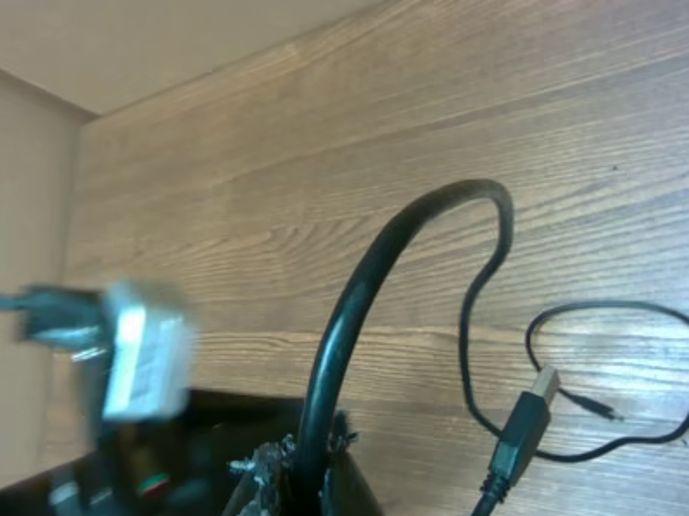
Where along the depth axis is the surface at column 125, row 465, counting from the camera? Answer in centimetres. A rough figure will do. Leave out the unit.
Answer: 21
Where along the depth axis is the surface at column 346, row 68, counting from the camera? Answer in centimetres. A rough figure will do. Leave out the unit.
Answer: 67
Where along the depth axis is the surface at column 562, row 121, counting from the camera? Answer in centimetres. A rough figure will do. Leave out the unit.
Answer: 51
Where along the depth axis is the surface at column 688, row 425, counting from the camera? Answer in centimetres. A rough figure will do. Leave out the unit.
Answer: 41
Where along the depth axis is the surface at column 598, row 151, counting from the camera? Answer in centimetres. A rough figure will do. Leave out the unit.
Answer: 49
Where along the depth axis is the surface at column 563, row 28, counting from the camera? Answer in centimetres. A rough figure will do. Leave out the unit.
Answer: 53
